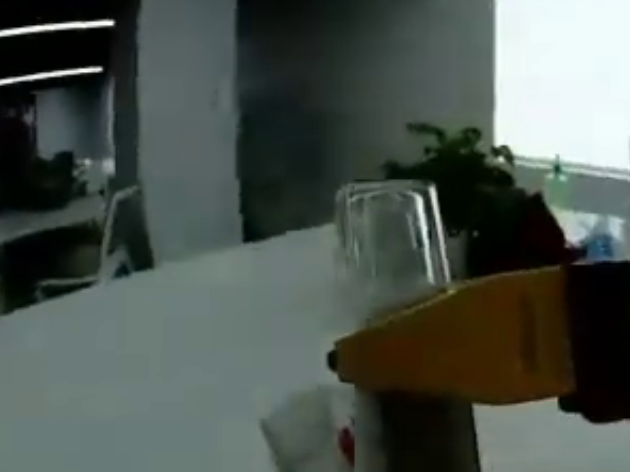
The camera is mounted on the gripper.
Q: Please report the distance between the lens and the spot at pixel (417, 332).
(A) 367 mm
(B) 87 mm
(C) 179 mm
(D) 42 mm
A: (B)
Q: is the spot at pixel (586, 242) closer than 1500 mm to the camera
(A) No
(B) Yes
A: (B)
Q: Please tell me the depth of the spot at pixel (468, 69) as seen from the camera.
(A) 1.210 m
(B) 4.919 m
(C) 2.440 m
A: (C)
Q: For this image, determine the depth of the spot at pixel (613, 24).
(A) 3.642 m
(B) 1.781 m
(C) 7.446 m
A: (B)
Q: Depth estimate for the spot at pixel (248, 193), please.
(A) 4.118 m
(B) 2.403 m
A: (A)
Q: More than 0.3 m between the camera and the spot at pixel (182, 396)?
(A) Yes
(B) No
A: (A)
